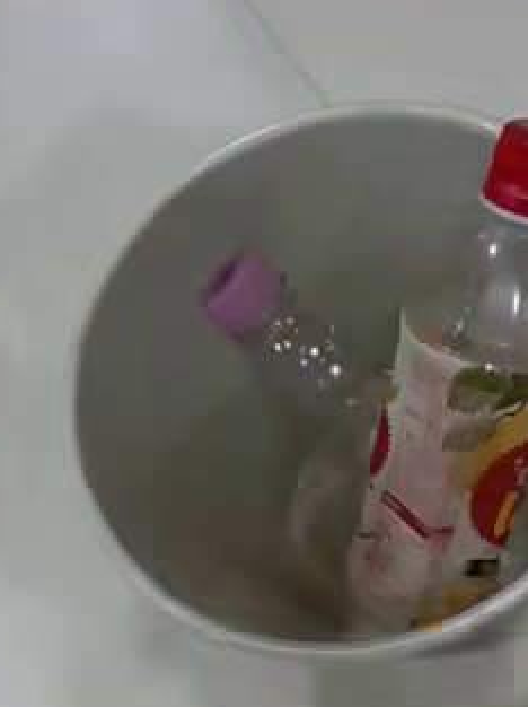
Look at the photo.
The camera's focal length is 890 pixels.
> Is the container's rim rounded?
Yes, it is rounded.
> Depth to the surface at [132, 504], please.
Roughly 35 centimetres
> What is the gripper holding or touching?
No gripper is visible in the photo, so nothing can be seen being held or touched.
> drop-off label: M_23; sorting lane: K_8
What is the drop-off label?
M_23
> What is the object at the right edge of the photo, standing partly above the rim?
It is a clear plastic bottle with a red cap and a printed label.
